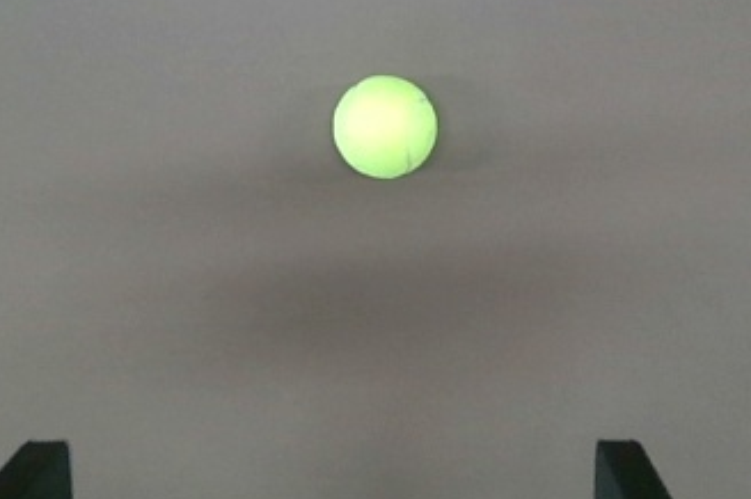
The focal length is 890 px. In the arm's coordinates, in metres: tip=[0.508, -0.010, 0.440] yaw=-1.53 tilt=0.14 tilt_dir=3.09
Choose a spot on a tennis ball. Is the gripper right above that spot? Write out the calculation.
Tennis ball: pixel (388, 115)
Where the gripper would land: (383, 74)
Gap right in the image ≈ 0.003 m
Gap up in the image ≈ -0.021 m
Image right, in the arm's axes = (cos(yaw), sin(yaw)) = (cos(-1.53), sin(-1.53)) = (0.041, -0.999)
Image up, in the arm's axes = (-sin(yaw), cos(yaw)) = (0.999, 0.041)
Move = gap right × image right + gap up × image up = 0.003 × (0.041, -0.999) + (-0.021) × (0.999, 0.041) = (-0.021, -0.004) m
Target = tip + move = (0.508, -0.010) + (-0.021, -0.004) = (0.487, -0.014) m
Distance to move = √((-0.021)² + (-0.004)²) = 0.021 m
Lined up (within 0.02 m)? 0.021 ≥ 0.02, so no
